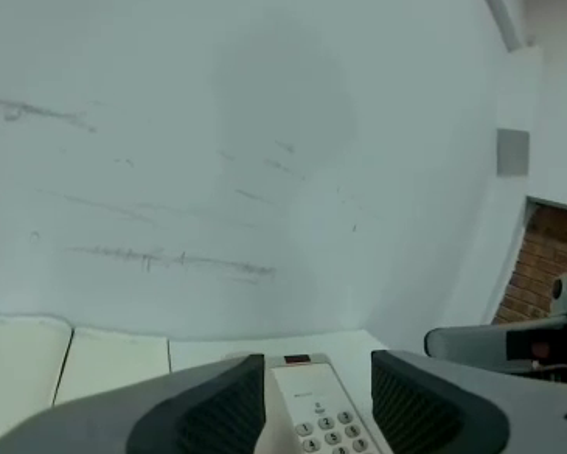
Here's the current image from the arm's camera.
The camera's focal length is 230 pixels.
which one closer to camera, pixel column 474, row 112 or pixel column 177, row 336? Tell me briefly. That's pixel column 177, row 336.
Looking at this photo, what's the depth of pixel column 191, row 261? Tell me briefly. Close to 14.1 inches.
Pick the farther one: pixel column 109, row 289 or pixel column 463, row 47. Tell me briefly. Pixel column 463, row 47.
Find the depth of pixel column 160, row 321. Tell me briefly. 13.8 inches, roughly.
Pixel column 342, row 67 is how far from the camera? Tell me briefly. 15.4 inches.
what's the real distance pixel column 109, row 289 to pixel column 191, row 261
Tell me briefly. Best guess: 5.2 inches.
